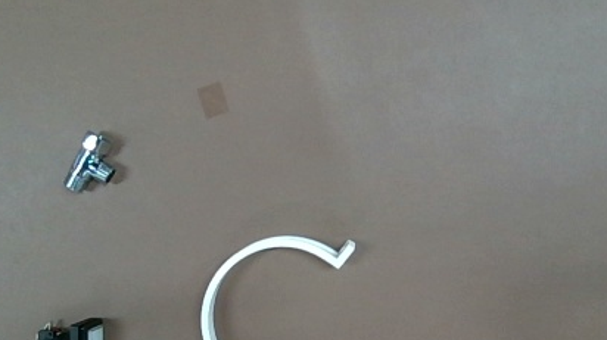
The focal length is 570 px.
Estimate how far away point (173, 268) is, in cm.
56.3
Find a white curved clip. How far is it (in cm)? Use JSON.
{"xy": [314, 248], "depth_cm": 54.3}
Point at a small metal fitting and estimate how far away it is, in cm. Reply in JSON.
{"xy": [89, 167], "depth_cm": 54.0}
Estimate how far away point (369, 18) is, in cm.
53.6
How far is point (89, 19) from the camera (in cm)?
53.8
